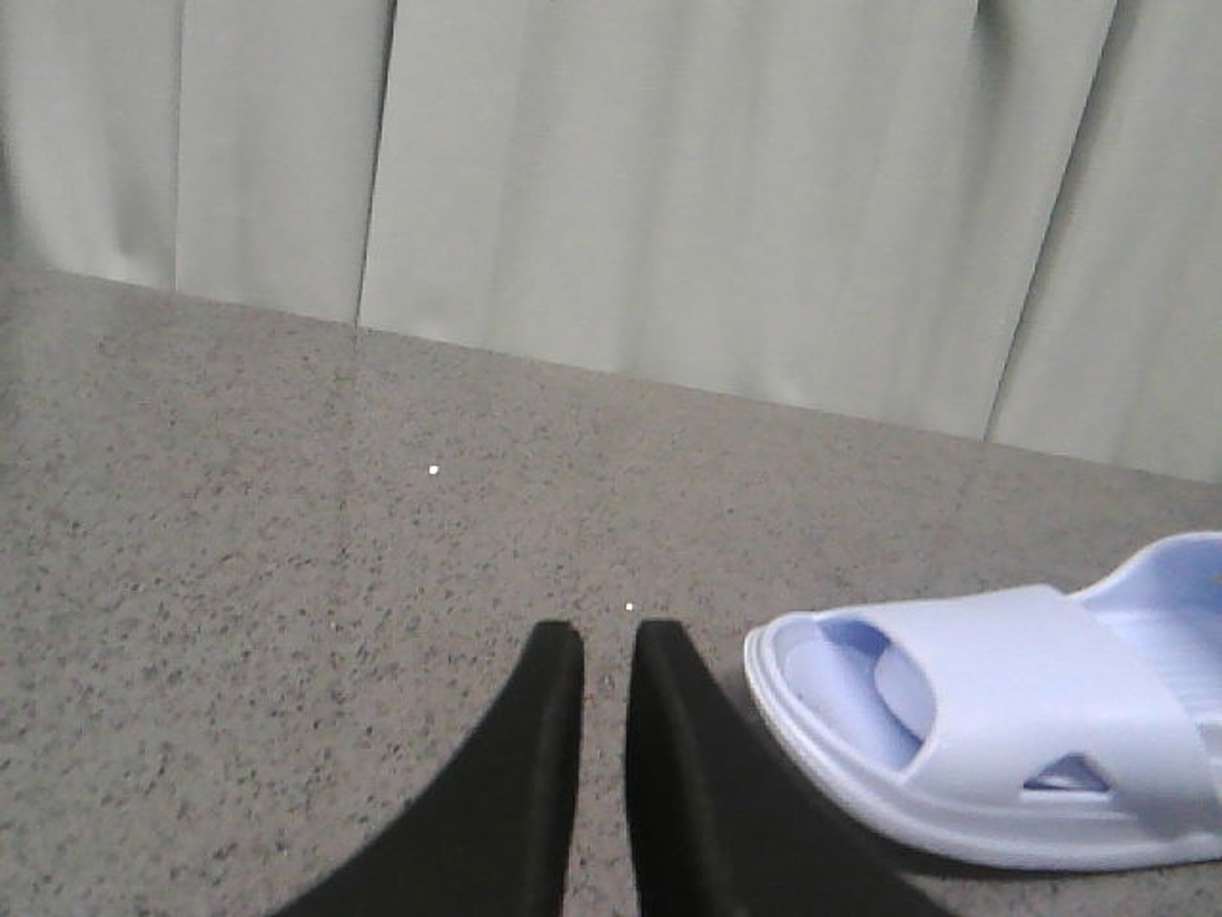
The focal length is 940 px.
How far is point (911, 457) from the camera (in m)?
0.593
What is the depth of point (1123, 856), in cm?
28.4
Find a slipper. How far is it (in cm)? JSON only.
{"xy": [1033, 726], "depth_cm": 27.0}
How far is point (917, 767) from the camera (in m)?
0.260
